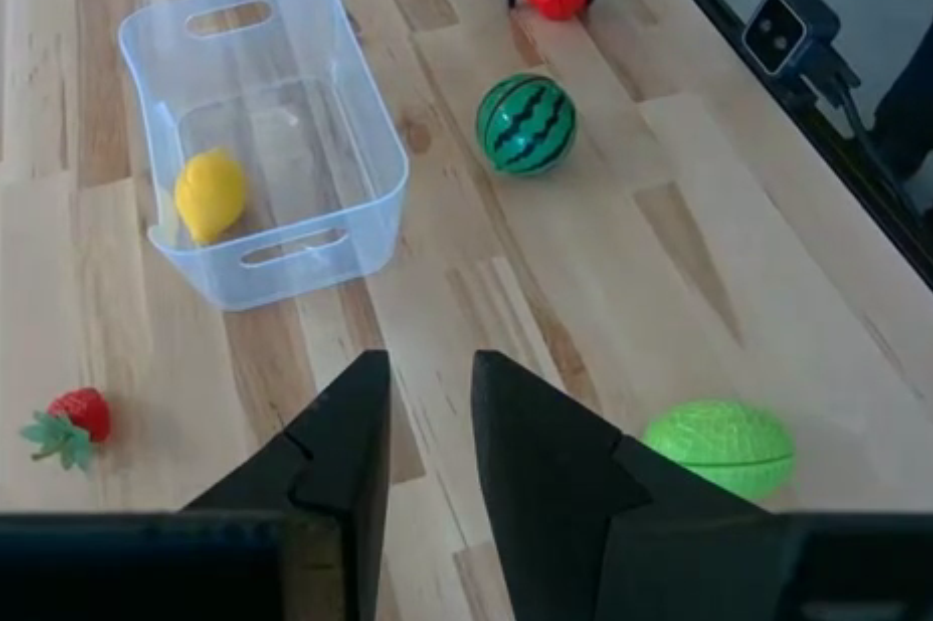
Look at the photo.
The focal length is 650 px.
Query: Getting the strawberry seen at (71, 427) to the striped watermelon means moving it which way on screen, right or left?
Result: right
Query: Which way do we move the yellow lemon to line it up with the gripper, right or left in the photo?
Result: right
